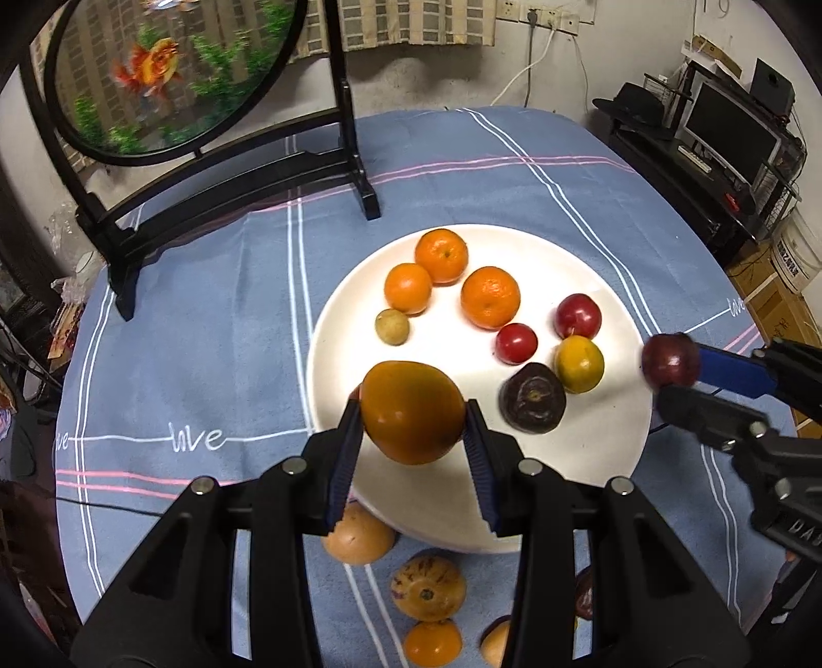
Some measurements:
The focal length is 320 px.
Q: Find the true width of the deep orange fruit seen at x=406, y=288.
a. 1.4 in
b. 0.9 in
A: a. 1.4 in
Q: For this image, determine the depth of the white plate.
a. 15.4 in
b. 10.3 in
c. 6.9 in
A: c. 6.9 in
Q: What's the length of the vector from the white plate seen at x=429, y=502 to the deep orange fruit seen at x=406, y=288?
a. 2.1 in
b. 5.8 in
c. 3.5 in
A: b. 5.8 in
